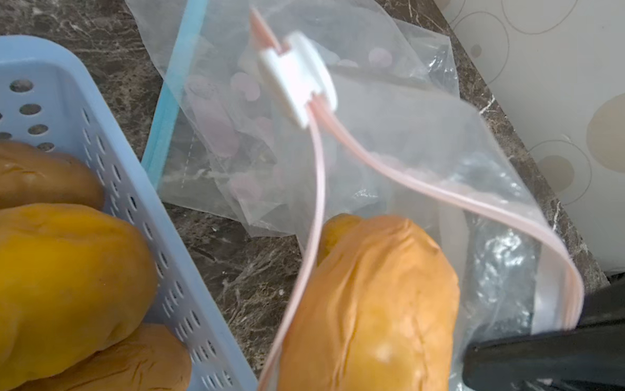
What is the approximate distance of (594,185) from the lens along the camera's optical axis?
0.49m

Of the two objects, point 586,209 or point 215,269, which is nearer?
point 215,269

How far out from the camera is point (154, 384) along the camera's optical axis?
0.530 ft

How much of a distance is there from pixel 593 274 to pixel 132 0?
59.7 centimetres

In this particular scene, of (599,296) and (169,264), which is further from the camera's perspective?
(169,264)

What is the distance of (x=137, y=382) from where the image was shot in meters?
0.16

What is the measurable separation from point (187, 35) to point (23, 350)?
249 mm

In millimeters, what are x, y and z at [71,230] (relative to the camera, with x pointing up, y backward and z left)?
(-13, -141, 87)

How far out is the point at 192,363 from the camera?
0.655 feet

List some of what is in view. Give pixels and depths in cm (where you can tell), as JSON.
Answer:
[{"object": "wrinkled orange potato", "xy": [361, 352], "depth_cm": 7.3}, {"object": "zipper bag", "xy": [498, 221]}]

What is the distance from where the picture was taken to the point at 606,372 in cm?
8.8

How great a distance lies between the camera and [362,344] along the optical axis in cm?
7.4

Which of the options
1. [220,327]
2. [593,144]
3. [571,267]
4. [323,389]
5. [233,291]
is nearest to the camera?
[323,389]

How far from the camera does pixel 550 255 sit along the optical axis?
98 millimetres

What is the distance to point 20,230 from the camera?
0.13 m

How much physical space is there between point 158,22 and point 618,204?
2.013 feet

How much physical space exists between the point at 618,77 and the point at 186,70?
522 mm

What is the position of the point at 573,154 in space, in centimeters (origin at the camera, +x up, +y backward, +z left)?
(5.9, -50.3, -40.0)
